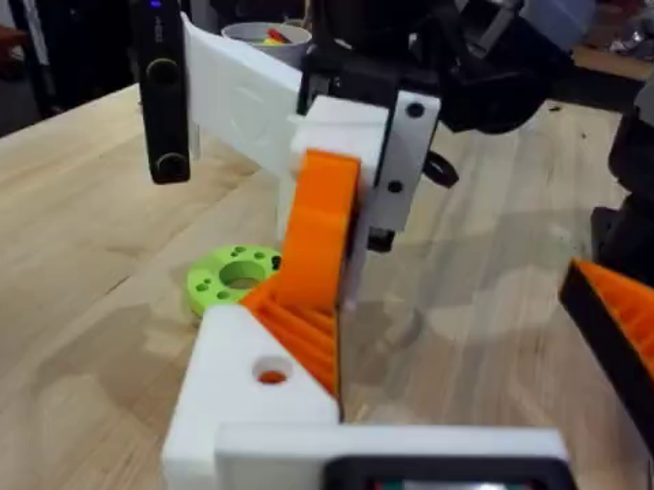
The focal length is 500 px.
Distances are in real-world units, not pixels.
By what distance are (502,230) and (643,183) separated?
0.472 feet

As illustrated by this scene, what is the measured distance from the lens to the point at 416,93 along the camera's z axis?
212mm

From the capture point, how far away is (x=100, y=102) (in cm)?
74.2

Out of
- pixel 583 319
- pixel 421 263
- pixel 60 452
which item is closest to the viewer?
pixel 583 319

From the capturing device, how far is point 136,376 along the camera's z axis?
345 millimetres

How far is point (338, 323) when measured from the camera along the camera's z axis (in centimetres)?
17.2

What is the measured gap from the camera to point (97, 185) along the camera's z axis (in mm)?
549

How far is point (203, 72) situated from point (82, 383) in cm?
22.1

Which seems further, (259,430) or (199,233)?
(199,233)

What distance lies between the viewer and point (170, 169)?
33.8cm

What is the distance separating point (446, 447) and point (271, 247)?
1.257 feet

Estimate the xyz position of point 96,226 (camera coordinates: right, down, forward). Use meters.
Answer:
(-0.224, -0.018, 0.486)

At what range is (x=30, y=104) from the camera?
9.726 feet

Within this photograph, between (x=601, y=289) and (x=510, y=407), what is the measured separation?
7.41 inches

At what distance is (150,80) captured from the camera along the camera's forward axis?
299 mm

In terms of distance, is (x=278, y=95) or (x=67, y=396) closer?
(x=278, y=95)

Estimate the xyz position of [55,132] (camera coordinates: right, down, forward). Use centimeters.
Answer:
(-35.2, -14.5, 65.1)

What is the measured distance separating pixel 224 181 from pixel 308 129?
1.323 feet

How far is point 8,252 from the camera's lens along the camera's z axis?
1.468ft

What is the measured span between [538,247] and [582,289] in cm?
34.4

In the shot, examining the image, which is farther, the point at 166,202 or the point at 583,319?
the point at 166,202

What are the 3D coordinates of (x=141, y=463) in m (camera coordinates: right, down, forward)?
(-0.110, 0.130, 0.295)

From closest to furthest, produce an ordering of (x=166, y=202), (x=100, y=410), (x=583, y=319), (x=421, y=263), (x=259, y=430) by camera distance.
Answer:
(x=259, y=430), (x=583, y=319), (x=100, y=410), (x=421, y=263), (x=166, y=202)
